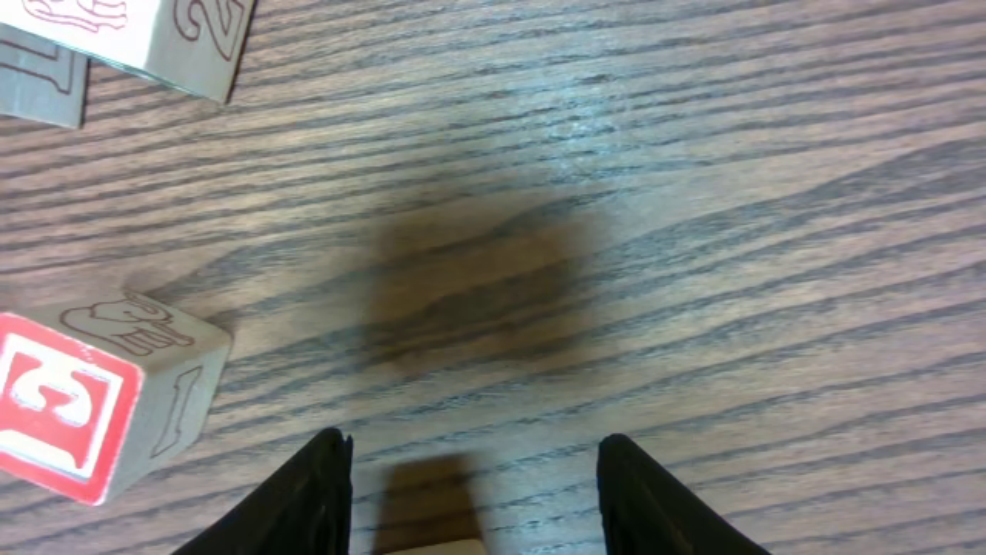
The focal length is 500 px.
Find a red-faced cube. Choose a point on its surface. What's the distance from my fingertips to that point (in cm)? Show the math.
Where the fingertips would meet: at (487, 458), depth ~ 9.5 cm
Red-faced cube: at (111, 361), depth ~ 9.1 cm
Ahead = object depth - fingertip depth = 9.1 - 9.5 = -0.4 cm
Right of the fingertips ~ -6.9 cm
Down from the fingertips ~ -1.9 cm
Total distance = sqrt(ahead**2 + right**2 + down**2) = sqrt((-0.4)**2 + (-6.9)**2 + (-1.9)**2) = 7.2 cm
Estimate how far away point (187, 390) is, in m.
0.109
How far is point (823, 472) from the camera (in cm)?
11.7
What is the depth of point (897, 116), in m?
0.109
